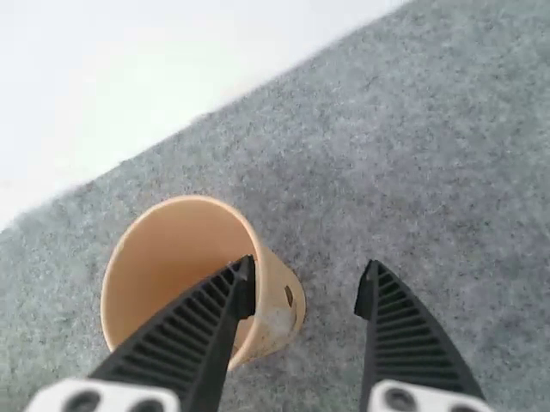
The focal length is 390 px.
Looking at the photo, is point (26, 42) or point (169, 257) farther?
point (26, 42)

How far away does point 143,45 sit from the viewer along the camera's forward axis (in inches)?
10.33

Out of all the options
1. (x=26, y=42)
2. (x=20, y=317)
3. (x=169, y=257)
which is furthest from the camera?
(x=20, y=317)

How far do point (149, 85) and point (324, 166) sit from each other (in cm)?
14.7

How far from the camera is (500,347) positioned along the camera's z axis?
0.18 m

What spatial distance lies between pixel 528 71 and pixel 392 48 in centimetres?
7.9

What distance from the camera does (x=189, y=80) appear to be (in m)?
0.28

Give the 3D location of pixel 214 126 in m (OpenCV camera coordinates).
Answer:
(-0.051, -0.059, 0.284)

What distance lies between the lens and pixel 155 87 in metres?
0.29

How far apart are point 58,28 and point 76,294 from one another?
17.8cm

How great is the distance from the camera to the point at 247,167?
262 millimetres

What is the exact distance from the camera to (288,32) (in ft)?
0.88

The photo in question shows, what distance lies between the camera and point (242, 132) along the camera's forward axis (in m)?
0.27

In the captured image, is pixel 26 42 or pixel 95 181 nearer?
pixel 26 42

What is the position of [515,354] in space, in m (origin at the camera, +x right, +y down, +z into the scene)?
(0.105, 0.067, 0.176)

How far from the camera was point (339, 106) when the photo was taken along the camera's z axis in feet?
0.83

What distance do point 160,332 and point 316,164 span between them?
169 mm

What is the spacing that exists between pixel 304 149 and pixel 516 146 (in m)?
0.12

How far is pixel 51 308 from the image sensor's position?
0.28m

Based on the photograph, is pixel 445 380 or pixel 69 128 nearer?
pixel 445 380

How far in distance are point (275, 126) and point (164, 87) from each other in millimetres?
92

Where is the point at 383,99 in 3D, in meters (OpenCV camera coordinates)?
(0.062, -0.066, 0.241)

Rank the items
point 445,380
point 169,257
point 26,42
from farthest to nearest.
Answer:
point 26,42 → point 169,257 → point 445,380
